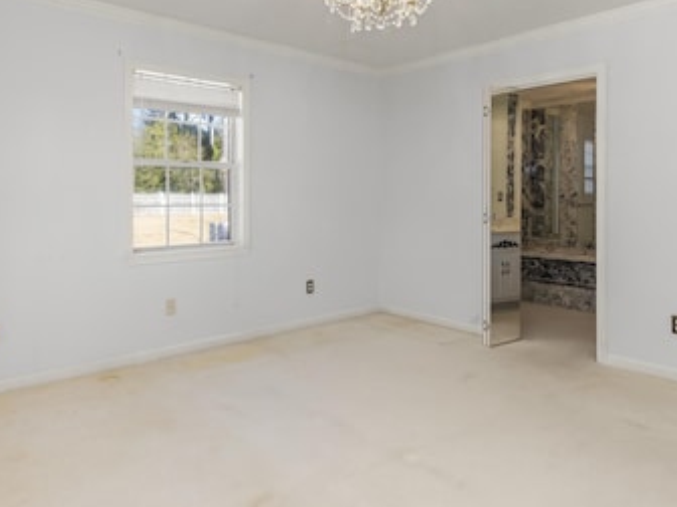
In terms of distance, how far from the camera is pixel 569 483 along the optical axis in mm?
2416

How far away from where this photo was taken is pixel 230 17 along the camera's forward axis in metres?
3.76

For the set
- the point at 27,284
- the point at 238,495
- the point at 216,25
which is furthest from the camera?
the point at 216,25

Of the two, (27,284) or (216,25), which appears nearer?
(27,284)

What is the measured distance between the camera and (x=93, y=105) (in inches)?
139

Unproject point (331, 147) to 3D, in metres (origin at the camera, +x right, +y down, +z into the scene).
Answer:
(-0.08, -0.98, 5.05)

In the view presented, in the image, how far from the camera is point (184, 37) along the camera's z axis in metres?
3.93

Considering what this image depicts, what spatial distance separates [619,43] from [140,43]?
3.29 meters

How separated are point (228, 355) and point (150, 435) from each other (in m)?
1.37

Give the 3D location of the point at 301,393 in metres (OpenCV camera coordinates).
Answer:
(-0.24, 0.83, 3.40)

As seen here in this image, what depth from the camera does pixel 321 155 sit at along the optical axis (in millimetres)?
4972

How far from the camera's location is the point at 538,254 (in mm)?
6513

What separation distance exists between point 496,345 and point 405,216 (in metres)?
1.46

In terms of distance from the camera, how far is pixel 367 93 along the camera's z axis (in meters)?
5.30

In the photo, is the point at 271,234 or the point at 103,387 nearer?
the point at 103,387

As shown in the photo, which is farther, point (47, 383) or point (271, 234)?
point (271, 234)

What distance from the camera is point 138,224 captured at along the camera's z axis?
12.7 ft

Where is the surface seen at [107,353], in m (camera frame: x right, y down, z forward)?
(-1.57, 0.66, 3.73)

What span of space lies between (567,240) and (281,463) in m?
5.79

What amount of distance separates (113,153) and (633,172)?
11.5ft

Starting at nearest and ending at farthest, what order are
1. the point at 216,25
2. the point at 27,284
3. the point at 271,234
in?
the point at 27,284, the point at 216,25, the point at 271,234

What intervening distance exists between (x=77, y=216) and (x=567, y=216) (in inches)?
235

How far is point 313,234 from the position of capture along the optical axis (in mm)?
4987
